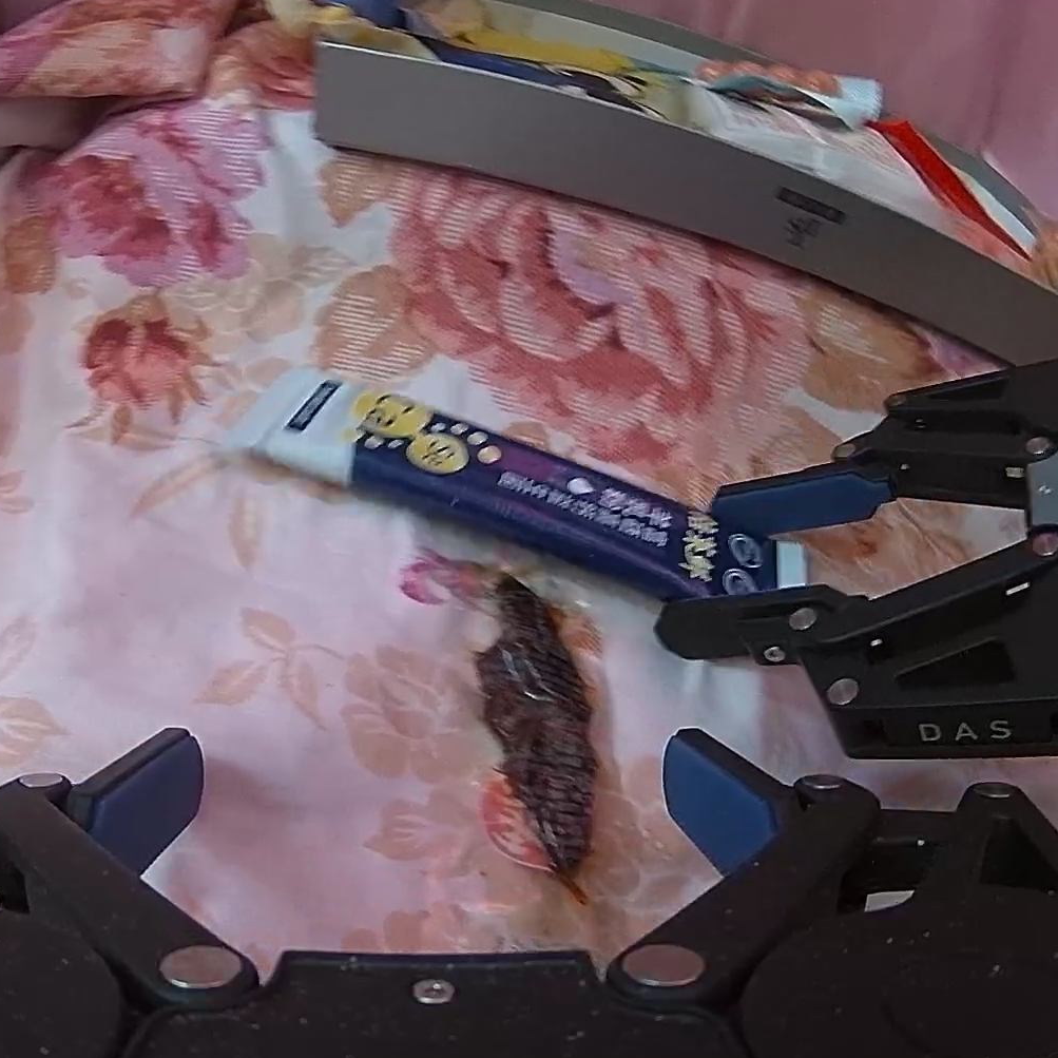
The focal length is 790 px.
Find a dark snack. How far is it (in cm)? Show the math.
Location: (535, 699)
Endpoints: (501, 751), (591, 720)
Span in pixels = √((591 − 501)² + (751 − 720)²) = 95 px
True span ≈ 2.3 cm
Depth = focal length × true span ÷ span in pixels = 790 × 2.3 ÷ 95 = 19.1 cm
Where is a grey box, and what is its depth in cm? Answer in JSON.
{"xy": [636, 149], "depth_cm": 21.5}
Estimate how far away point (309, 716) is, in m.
0.173
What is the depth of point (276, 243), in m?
0.252
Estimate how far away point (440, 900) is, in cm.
15.4
